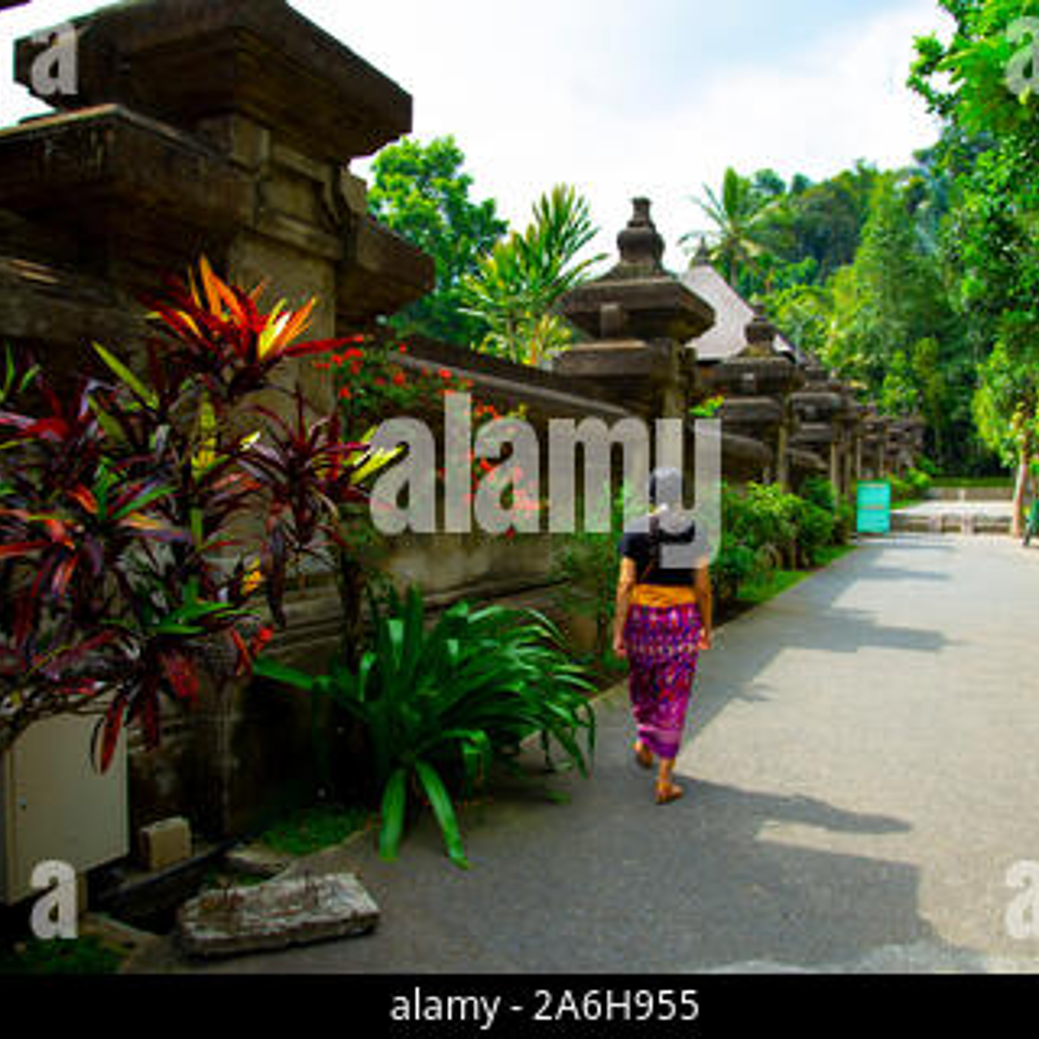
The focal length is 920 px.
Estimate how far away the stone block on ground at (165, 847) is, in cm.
337.2
